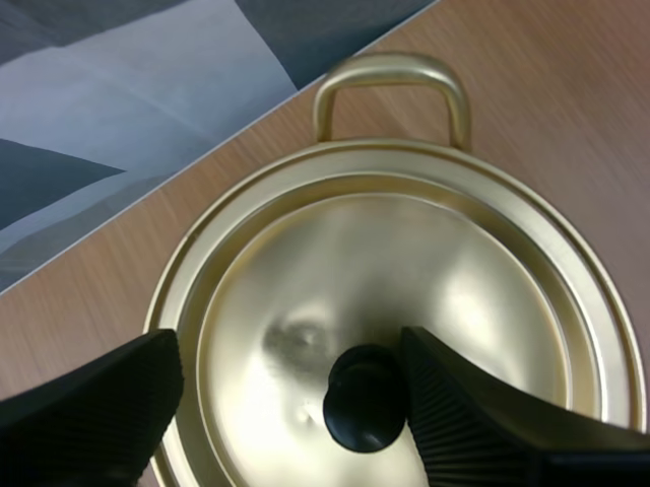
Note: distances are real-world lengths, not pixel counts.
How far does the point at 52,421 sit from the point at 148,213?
182 mm

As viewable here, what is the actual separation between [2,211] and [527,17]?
35.6cm

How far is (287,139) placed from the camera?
225mm

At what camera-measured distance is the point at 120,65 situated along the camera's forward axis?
0.183 m

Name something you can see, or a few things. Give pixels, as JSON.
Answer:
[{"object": "little black knob", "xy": [365, 399]}, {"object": "loop handle", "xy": [391, 70]}]

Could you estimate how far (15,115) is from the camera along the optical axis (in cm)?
19.4

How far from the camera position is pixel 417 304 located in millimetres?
156

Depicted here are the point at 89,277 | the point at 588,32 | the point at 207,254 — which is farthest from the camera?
the point at 89,277

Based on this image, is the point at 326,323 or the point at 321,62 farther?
the point at 321,62

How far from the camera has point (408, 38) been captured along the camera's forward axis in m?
0.220

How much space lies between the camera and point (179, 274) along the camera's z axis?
15.3cm

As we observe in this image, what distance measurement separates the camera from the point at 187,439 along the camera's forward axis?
0.149 metres

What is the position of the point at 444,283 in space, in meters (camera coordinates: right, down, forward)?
(0.044, 0.016, 0.155)

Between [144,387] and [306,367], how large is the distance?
71 millimetres

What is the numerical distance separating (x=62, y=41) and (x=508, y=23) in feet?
0.713

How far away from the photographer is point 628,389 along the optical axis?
0.440 feet

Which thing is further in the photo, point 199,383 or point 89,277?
point 89,277

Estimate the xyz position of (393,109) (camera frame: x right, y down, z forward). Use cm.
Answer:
(3.8, -8.2, 24.1)
